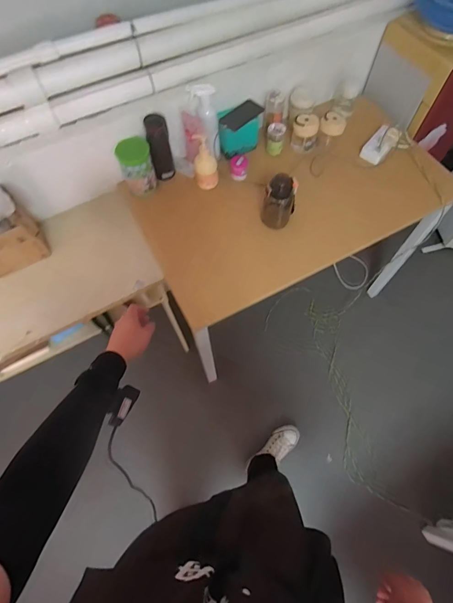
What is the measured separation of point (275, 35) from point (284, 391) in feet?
4.513

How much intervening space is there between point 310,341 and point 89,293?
1.042m

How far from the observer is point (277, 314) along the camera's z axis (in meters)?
1.662

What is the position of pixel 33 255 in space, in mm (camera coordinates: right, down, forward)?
(-572, -138, 1006)

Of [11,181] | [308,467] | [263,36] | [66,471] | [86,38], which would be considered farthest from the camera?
[308,467]

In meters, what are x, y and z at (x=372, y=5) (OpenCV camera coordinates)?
(0.491, -0.999, 1.146)

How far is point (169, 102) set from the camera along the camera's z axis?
104.7cm

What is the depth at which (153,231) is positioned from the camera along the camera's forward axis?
1.011 meters

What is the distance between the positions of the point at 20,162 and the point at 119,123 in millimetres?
310

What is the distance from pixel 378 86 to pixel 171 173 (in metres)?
0.861

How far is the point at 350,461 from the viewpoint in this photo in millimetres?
1361

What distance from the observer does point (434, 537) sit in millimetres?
1184

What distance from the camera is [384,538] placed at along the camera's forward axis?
4.083ft

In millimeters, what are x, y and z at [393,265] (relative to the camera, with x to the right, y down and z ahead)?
(729, -157, 1486)

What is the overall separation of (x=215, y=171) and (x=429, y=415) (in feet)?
4.949

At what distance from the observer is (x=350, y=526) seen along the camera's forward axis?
4.246 ft

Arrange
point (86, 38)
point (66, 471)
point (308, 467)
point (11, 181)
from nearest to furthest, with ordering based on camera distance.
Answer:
point (66, 471) → point (86, 38) → point (11, 181) → point (308, 467)

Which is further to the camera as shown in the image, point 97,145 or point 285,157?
point 285,157

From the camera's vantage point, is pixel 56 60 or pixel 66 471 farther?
pixel 56 60

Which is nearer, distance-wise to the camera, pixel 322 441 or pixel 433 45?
pixel 433 45

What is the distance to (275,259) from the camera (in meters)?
1.099

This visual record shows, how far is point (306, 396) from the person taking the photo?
60.32 inches

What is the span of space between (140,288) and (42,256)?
12.63 inches
